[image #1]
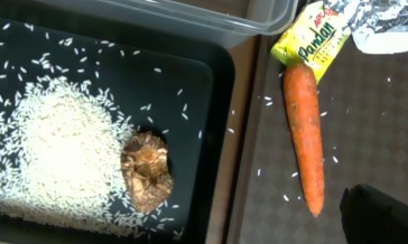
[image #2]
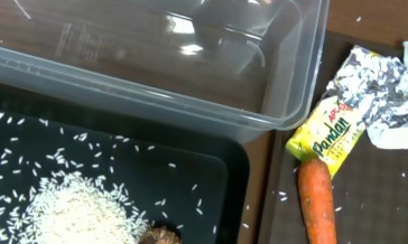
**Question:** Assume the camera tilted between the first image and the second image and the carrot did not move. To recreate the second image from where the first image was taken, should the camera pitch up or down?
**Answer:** Up.

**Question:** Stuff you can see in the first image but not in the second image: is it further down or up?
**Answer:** Down.

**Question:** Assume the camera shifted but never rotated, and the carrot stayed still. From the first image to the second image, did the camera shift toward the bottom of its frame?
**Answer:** No.

